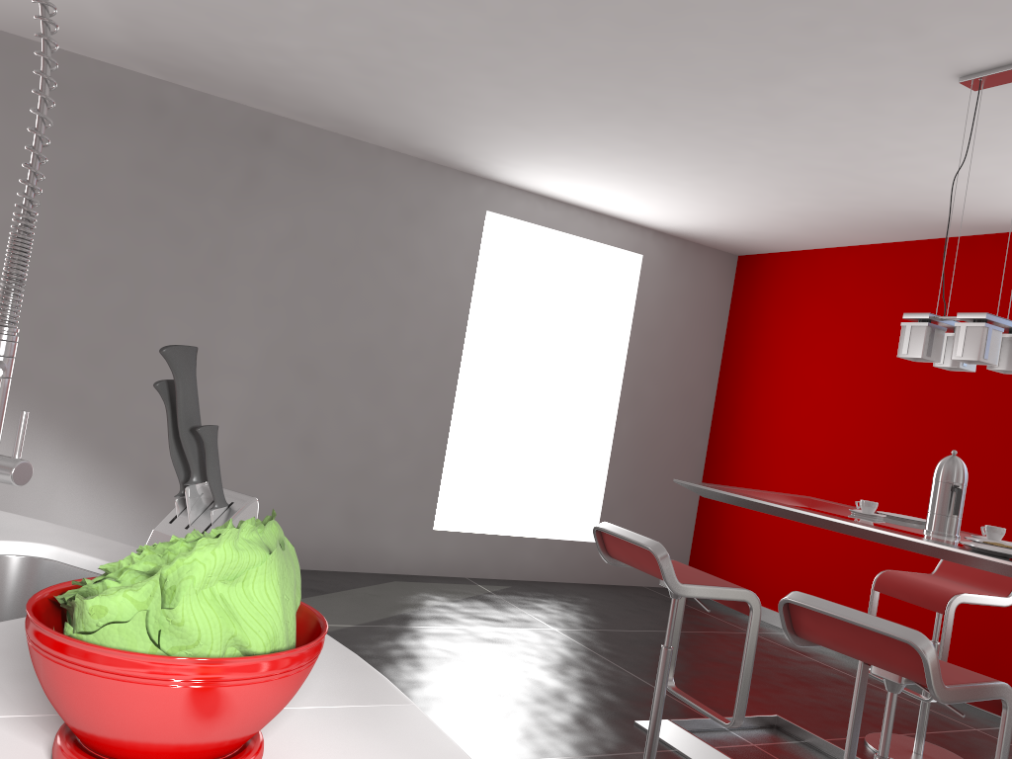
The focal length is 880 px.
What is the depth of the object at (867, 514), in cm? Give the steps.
Edges: (850, 513), (885, 517)
Physical size ≈ 13.3 cm
Apparent size = √((885 - 850)² + (517 - 513)²) = 35 px
Distance from the camera = focal length × physical size / apparent size = 880 × 13.3 / 35 = 334.4 cm
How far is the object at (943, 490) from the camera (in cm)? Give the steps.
Edges: (954, 450), (940, 540)
Physical size ≈ 30.4 cm
Apparent size = √((954 - 940)² + (540 - 450)²) = 91 px
Distance from the camera = focal length × physical size / apparent size = 880 × 30.4 / 91 = 294.0 cm
